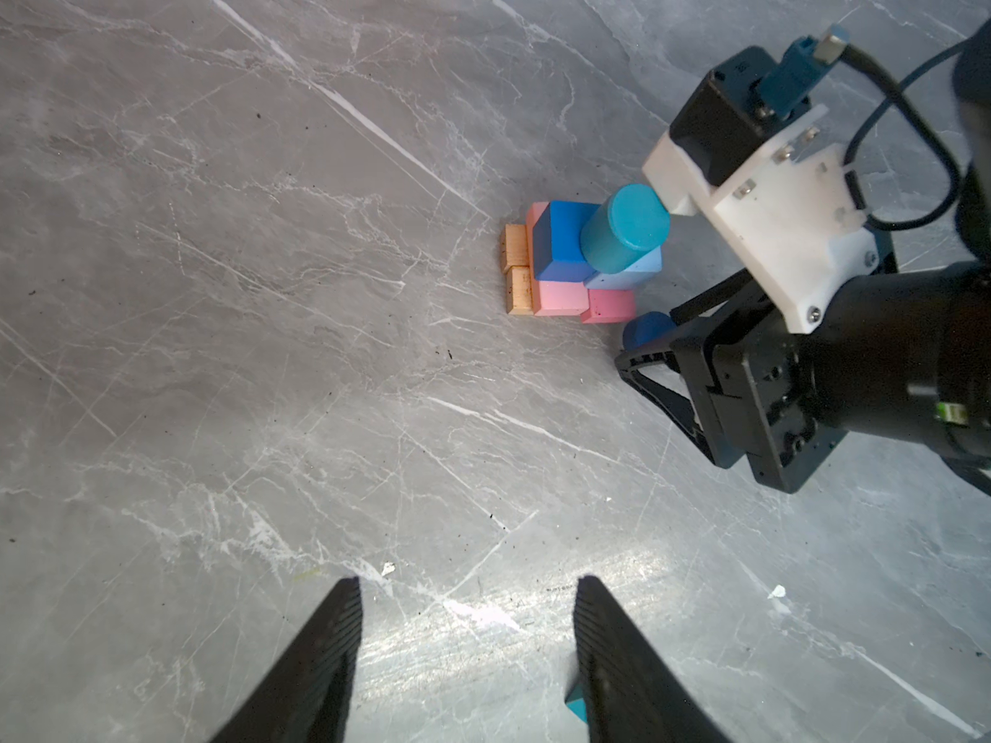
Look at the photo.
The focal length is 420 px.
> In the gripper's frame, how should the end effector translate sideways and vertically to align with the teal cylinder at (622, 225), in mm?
Aligning the claw with the teal cylinder at (622, 225) in the end effector's frame takes 69 mm right and 57 mm up.
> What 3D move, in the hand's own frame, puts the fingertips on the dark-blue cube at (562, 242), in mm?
It's 49 mm right, 45 mm up and 149 mm forward in the gripper's frame.
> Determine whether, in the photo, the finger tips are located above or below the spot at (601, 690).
In the photo, the finger tips are above the spot at (601, 690).
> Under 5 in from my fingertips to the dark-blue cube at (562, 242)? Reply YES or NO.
NO.
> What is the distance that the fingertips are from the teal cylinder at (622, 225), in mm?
It's 154 mm.
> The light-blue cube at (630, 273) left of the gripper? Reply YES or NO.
NO.
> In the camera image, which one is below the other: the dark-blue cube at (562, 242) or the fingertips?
In the camera image, the fingertips are below the dark-blue cube at (562, 242).
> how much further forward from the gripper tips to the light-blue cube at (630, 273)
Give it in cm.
Still 14.8 cm.
